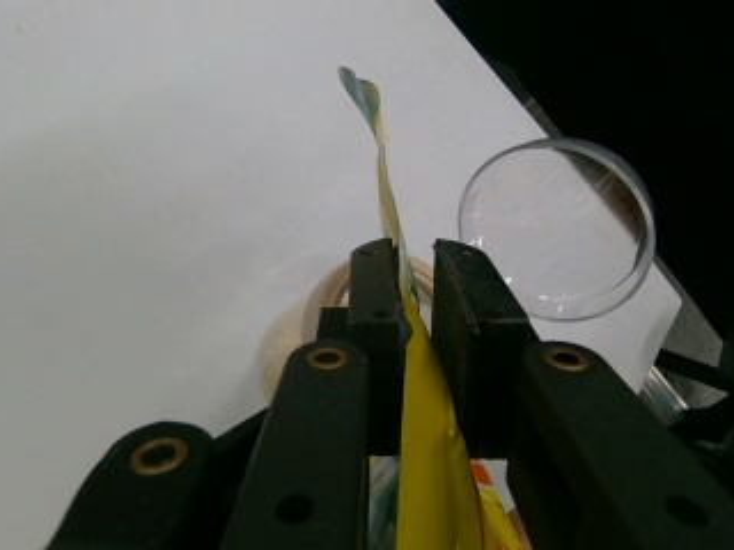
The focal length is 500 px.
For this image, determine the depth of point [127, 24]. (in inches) 12.2 inches
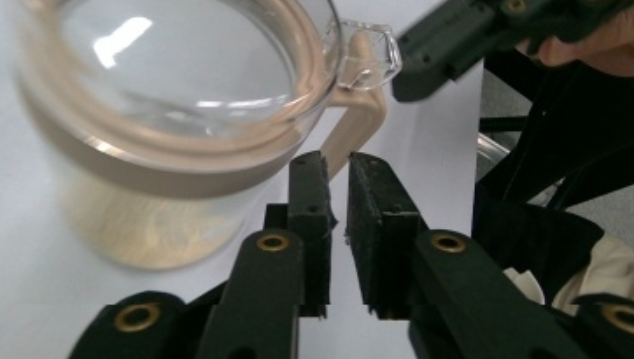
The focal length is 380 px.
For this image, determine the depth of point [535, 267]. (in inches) 12.6 inches
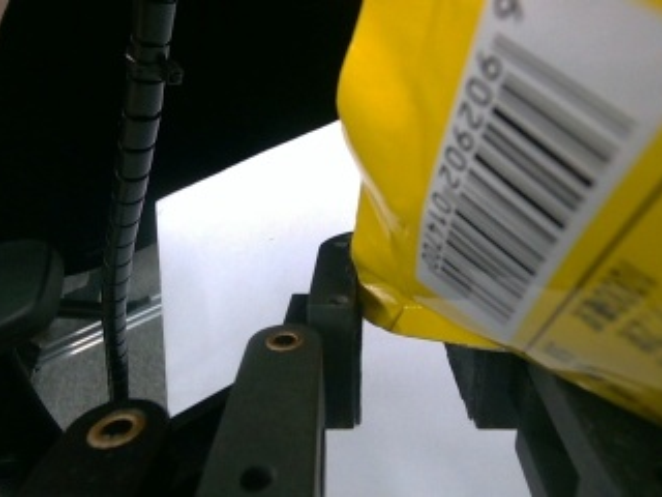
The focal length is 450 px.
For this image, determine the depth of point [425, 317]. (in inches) 3.1 inches
